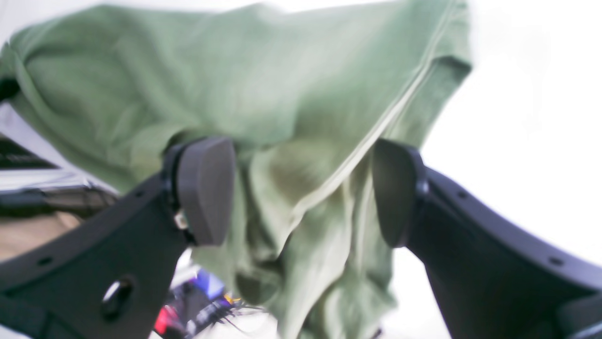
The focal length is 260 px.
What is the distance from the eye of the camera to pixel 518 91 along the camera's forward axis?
0.555 feet

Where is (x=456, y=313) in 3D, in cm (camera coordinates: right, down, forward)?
(4.1, 3.8, 6.7)

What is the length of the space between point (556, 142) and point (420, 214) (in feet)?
0.53

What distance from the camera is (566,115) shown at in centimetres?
16.2

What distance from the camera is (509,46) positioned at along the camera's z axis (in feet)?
0.55

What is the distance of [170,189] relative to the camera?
2.94 inches

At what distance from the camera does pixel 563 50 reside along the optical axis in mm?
158

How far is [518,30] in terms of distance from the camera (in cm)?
16.4

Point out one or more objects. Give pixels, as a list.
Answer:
- T-shirt (212, 70)

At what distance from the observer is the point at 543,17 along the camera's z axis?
0.16 metres

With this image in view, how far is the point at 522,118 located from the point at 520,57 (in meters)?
0.04

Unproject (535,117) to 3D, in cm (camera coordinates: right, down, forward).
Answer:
(15.4, -3.4, 16.8)

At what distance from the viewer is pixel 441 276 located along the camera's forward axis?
0.07 meters
